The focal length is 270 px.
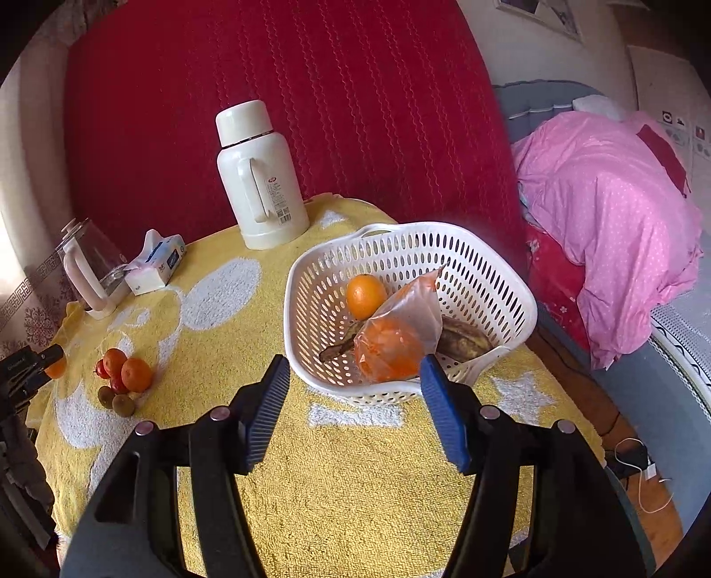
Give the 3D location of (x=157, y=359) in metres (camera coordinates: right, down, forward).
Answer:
(-0.242, 0.085, 0.270)

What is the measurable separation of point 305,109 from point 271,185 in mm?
534

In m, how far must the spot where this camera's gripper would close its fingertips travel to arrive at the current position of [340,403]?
0.088

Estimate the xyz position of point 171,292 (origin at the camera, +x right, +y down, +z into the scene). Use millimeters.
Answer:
(-299, 2, 382)

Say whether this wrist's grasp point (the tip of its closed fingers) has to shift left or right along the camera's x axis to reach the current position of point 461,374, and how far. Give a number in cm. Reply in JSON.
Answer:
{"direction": "right", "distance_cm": 5.4}

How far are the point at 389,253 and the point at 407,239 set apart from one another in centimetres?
2.2

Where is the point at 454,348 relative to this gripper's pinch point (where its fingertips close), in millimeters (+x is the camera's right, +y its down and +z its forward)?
(70, 3, 47)

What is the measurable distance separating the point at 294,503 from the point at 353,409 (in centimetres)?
8.5

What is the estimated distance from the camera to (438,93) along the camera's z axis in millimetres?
746

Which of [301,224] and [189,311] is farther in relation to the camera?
[301,224]

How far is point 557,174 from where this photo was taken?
78.5cm

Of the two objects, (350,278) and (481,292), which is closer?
(481,292)

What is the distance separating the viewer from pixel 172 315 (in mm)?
332

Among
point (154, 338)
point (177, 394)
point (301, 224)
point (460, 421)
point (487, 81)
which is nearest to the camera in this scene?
point (460, 421)

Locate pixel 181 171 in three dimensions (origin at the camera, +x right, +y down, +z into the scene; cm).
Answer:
(-56.1, -39.4, 70.5)

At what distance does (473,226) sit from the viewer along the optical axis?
91.5 cm

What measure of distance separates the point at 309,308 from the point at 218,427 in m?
0.157

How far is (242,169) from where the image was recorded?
1.085 ft

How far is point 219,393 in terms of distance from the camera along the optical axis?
224 mm

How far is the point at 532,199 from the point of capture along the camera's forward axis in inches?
36.74

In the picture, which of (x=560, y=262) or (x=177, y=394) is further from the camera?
(x=560, y=262)

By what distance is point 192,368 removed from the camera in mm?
253

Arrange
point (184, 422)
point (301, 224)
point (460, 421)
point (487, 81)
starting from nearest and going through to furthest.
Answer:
point (460, 421), point (184, 422), point (301, 224), point (487, 81)

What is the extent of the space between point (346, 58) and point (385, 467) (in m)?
1.038

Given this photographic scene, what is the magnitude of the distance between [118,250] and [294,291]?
1.692ft

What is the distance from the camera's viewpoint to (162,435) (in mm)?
62

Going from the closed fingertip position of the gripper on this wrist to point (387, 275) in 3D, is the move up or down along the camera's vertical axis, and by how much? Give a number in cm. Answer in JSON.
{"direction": "up", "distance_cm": 5.3}
